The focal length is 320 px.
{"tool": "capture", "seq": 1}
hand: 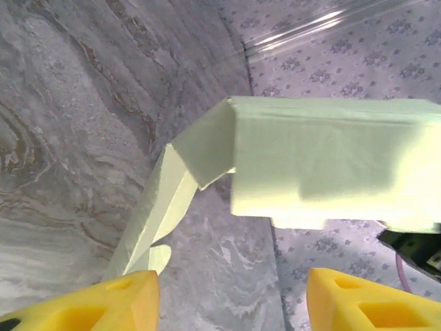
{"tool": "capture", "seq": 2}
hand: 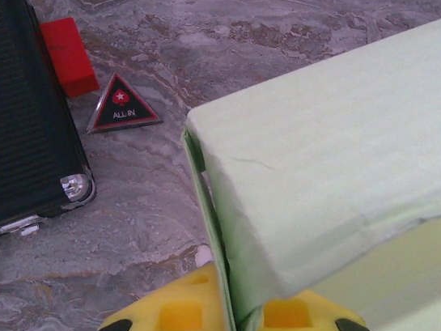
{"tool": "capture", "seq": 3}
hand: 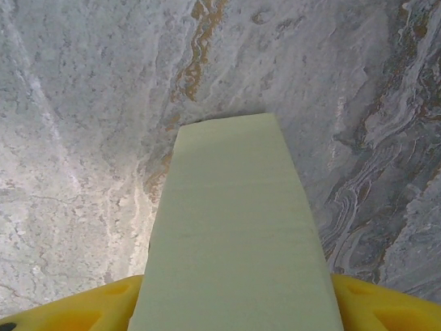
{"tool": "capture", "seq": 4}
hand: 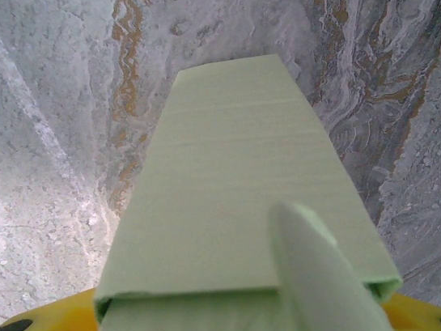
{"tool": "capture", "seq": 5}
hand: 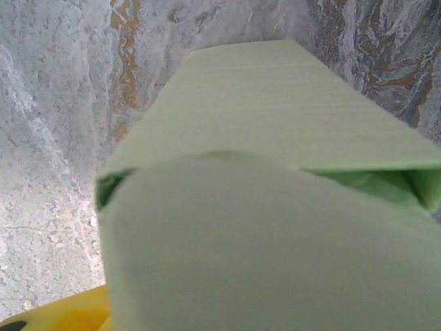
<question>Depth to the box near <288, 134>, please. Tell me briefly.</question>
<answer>The z-distance from the camera to the box near <288, 134> is 6.1 cm.</answer>
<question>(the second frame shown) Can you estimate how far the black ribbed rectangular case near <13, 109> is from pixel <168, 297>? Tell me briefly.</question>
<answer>From pixel <168, 297> to the black ribbed rectangular case near <13, 109> it is 21.4 cm.</answer>
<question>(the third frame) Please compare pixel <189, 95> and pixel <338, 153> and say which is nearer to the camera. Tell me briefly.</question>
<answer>Of pixel <189, 95> and pixel <338, 153>, nearest the camera position is pixel <189, 95>.</answer>
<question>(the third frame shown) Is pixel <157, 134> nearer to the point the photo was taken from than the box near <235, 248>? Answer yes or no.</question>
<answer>no</answer>
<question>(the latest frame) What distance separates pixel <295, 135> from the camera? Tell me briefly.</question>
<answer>From where the picture was taken, pixel <295, 135> is about 6.0 cm away.</answer>
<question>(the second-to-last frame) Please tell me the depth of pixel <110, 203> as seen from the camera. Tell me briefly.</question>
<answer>The camera is separated from pixel <110, 203> by 15.2 cm.</answer>
